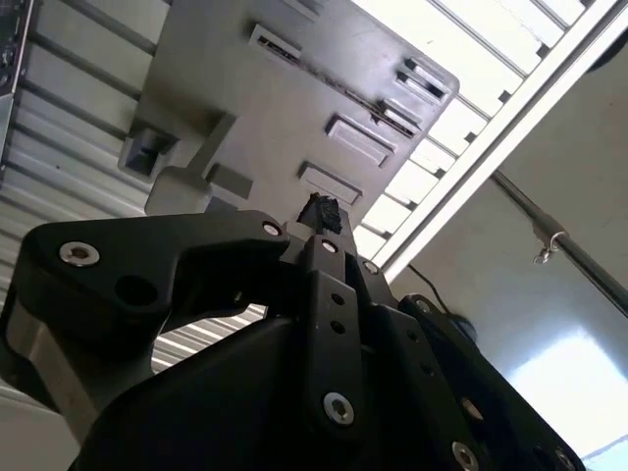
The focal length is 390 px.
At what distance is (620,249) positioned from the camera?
1.41 m

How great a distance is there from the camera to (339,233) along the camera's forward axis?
14.0cm

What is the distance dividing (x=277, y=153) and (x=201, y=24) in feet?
0.37

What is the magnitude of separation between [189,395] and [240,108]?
287 mm

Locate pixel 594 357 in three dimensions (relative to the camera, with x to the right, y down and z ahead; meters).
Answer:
(1.270, 0.556, 1.734)

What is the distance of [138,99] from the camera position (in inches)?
12.48

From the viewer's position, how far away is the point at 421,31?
29.1 centimetres

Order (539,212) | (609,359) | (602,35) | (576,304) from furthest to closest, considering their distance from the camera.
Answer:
(609,359), (576,304), (539,212), (602,35)

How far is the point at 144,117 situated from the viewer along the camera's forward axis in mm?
320

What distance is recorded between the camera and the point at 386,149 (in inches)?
12.89

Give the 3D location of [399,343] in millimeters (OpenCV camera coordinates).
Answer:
(19, 24, 86)

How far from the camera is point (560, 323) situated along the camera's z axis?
63.49 inches

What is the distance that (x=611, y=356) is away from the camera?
1.73 metres

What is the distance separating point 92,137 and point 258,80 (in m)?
0.15

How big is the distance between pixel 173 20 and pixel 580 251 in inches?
18.83

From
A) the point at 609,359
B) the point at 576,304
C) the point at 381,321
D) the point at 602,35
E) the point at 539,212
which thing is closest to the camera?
the point at 381,321

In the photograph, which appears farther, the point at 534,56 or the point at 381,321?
the point at 534,56

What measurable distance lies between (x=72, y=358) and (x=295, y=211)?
305mm

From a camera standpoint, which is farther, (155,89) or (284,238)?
(155,89)

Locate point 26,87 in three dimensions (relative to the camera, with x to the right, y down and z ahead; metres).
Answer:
(-0.231, -0.119, 0.310)

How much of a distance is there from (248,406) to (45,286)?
39mm

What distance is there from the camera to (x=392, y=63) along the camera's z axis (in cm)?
29.5

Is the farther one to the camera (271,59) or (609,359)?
(609,359)
